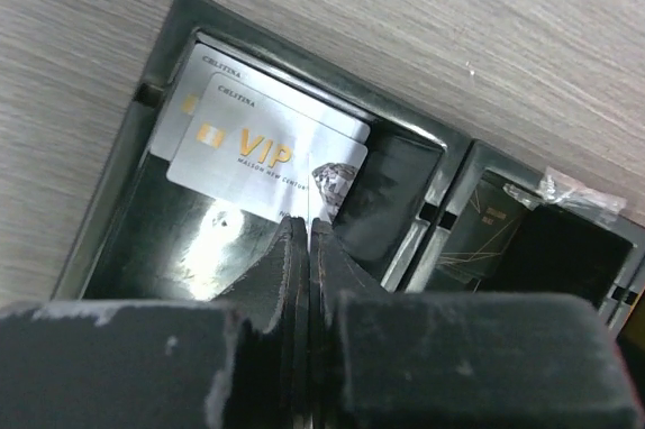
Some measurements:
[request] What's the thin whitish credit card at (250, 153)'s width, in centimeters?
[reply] Around 5.4 cm, I'd say.
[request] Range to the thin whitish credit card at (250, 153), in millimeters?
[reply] That's 210 mm.
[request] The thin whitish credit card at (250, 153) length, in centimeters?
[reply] Around 8.3 cm, longest side.
